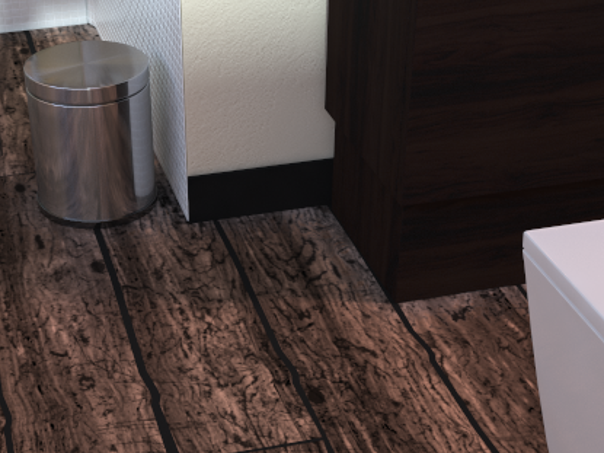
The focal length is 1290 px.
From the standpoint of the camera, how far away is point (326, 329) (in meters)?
2.02

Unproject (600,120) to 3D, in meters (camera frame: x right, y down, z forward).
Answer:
(0.44, -0.16, 1.96)

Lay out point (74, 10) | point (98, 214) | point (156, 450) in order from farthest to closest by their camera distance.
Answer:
point (74, 10)
point (98, 214)
point (156, 450)

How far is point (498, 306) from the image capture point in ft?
6.84

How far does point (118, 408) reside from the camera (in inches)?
72.6

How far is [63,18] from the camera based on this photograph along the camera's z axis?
10.1 feet

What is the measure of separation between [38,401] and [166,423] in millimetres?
195

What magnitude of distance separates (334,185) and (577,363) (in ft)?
4.45

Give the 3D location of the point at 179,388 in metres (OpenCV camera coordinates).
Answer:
(-0.18, 0.24, 1.89)

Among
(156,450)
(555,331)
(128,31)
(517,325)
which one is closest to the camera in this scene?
(555,331)

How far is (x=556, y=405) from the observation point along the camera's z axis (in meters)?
1.05

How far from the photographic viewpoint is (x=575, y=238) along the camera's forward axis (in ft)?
3.19

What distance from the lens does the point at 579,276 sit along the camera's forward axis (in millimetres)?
928

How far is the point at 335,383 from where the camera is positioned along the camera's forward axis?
191cm

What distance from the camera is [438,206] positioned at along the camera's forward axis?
78.5 inches

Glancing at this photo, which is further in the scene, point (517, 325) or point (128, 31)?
point (128, 31)

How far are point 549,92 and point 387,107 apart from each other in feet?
0.76

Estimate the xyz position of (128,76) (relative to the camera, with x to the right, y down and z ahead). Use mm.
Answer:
(-291, -252, 2150)

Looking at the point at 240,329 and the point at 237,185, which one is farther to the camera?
the point at 237,185

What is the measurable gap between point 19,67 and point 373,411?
1.41m

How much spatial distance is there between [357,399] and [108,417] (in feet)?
1.18

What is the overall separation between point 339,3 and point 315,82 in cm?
19

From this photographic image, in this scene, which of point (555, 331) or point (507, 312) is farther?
point (507, 312)
